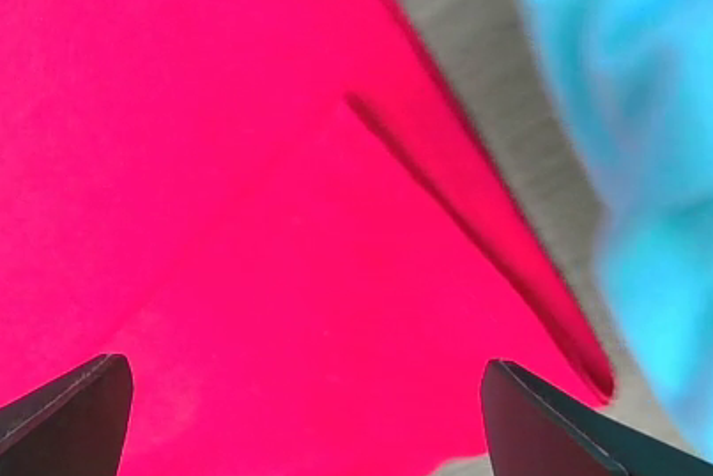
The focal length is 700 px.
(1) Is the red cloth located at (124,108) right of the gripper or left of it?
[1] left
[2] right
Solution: 1
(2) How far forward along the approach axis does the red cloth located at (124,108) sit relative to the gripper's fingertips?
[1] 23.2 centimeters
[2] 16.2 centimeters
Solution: 2
